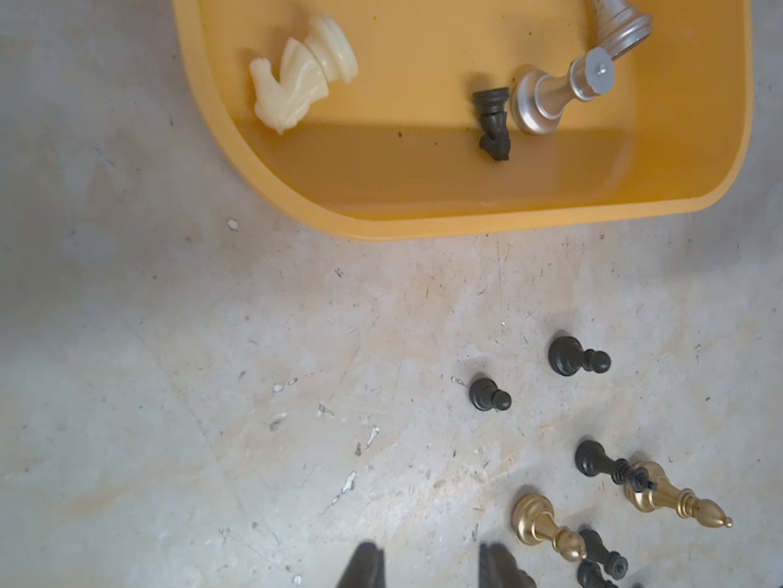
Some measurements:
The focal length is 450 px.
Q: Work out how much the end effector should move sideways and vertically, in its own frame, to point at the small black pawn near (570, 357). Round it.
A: Right: 8 cm, down: 5 cm
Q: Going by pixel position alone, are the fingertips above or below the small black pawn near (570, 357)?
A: Below
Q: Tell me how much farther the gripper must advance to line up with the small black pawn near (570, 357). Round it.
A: Around 14 cm
